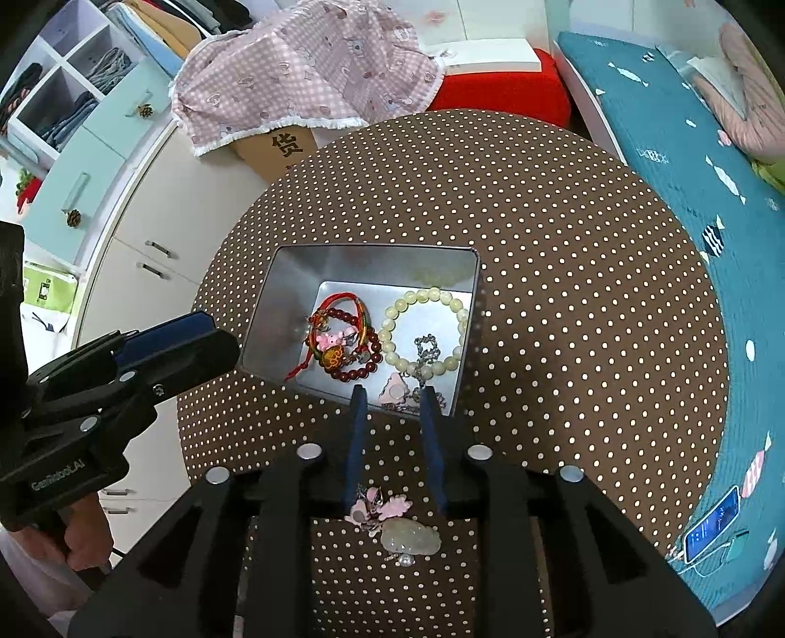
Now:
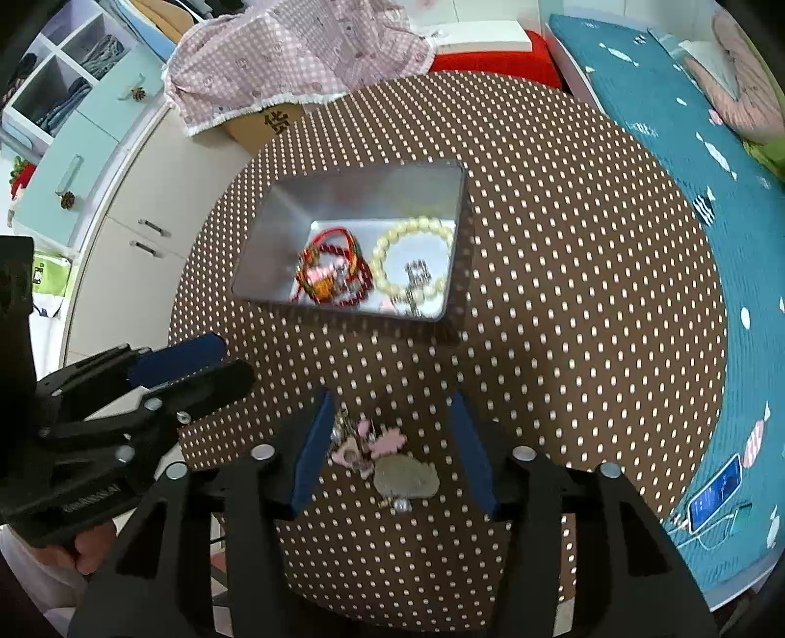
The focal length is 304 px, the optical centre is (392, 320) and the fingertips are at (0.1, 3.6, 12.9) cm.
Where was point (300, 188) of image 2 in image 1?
[308, 252]
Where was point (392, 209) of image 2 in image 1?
[402, 276]
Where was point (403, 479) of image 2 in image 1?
[408, 538]
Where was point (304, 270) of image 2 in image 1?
[313, 335]
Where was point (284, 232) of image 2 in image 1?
[292, 295]
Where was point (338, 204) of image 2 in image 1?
[347, 267]
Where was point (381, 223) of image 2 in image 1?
[391, 289]
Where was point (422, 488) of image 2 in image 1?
[425, 547]
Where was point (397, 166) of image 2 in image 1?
[408, 243]
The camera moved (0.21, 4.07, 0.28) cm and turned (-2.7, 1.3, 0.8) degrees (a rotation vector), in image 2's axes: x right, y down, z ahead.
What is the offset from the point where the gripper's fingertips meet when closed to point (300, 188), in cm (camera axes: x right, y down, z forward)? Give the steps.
Same point in image 1: (308, 252)
Lens distortion: too large to triangulate
Depth by eye ≈ 19.7 cm
Right of the camera ≈ -6.6 cm
Down from the camera ≈ -9.5 cm
Offset = (right, down, depth) − fingertips = (-6.6, -9.5, 19.7) − (0.1, 3.6, 12.9) = (-6.7, -13.1, 6.8) cm
Would closing now pinch that exact spot? no
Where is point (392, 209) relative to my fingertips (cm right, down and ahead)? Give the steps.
Same point in image 1: (402, 276)
Lens distortion: too large to triangulate
Depth by eye ≈ 20.9 cm
Right of the camera ≈ 0.0 cm
Down from the camera ≈ -8.0 cm
Offset = (right, down, depth) − fingertips = (0.0, -8.0, 20.9) − (0.1, 3.6, 12.9) = (-0.1, -11.6, 8.0) cm
Would closing now pinch that exact spot? no
